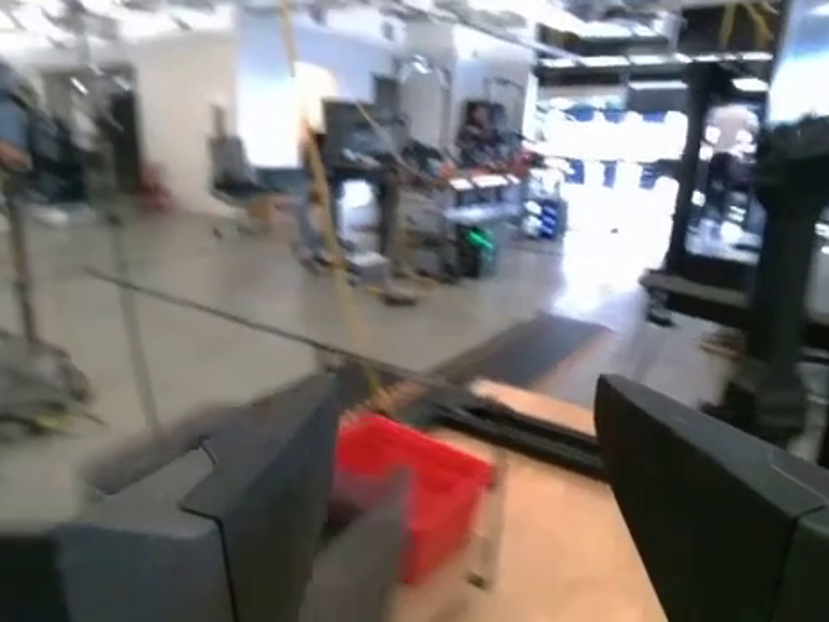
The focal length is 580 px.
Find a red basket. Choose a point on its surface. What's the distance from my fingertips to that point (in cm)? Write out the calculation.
Where the fingertips would meet: pixel (472, 406), depth ~ 11.0 cm
Red basket: pixel (384, 449), depth ~ 58.3 cm
Forward = object depth - fingertip depth = 58.3 - 11.0 = 47.3 cm
Right of the fingertips ~ -4.5 cm
Down from the fingertips ~ 12.6 cm
Straight-line distance = sqrt(forward**2 + right**2 + down**2) = sqrt(47.3**2 + (-4.5)**2 + 12.6**2) = 49.2 cm
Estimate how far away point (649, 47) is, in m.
4.937
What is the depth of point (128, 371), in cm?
323.0
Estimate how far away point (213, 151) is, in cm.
570.7
